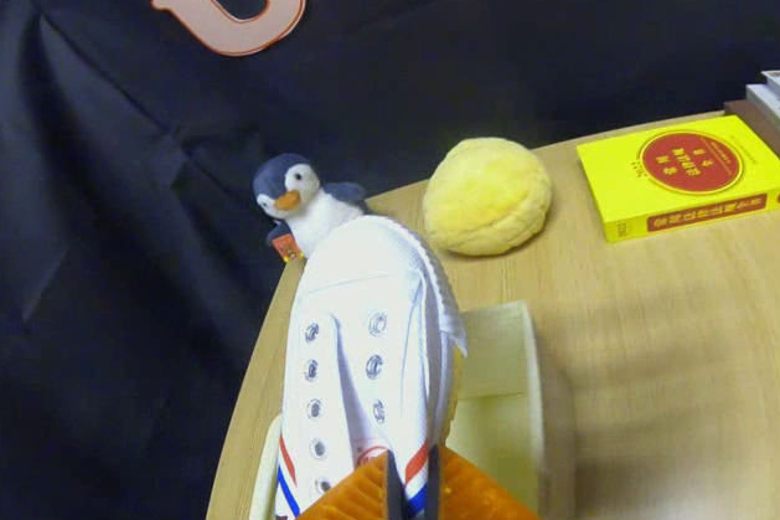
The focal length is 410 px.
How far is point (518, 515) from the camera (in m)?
0.093
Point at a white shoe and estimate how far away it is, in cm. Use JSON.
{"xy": [366, 364], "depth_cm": 14.9}
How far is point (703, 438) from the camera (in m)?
0.264
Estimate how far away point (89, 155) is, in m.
0.732
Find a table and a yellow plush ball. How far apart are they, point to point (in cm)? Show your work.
Table: at (696, 355), depth ≈ 31.8 cm
Yellow plush ball: at (486, 194), depth ≈ 45.0 cm
Difference across the image ≈ 27.3 cm
Depth difference = 45.0 - 31.8 = 13.2 cm
Distance = sqrt(difference across the image^2 + depth difference^2) = sqrt(27.3^2 + 13.2^2) = 30.3 cm
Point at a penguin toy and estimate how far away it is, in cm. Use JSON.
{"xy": [303, 200], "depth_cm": 56.9}
